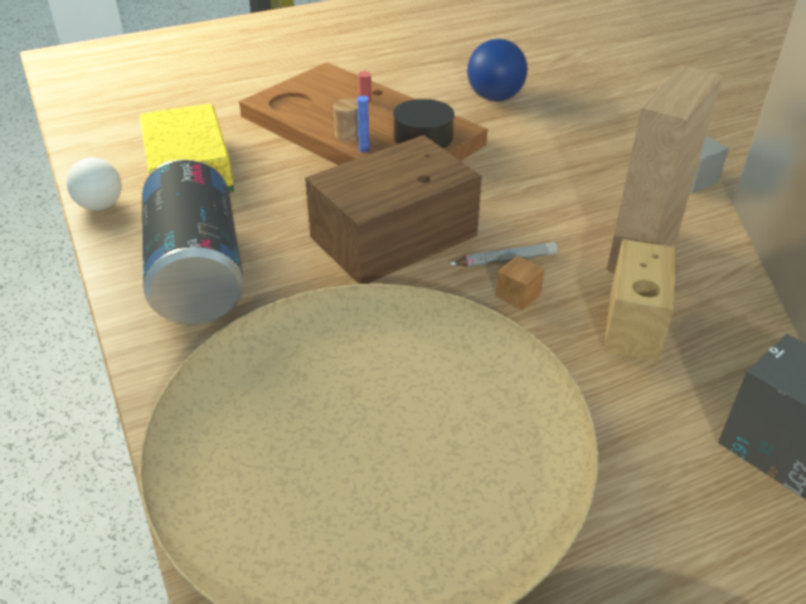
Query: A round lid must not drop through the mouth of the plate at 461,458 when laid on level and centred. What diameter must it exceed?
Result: 257 mm
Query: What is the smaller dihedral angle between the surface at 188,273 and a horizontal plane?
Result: 90 deg
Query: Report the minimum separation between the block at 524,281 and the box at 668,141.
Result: 60 mm
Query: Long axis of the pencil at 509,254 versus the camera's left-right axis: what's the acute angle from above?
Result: 14 deg
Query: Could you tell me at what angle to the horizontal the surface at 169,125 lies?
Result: 0 deg
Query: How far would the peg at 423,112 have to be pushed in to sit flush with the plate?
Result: 24 mm
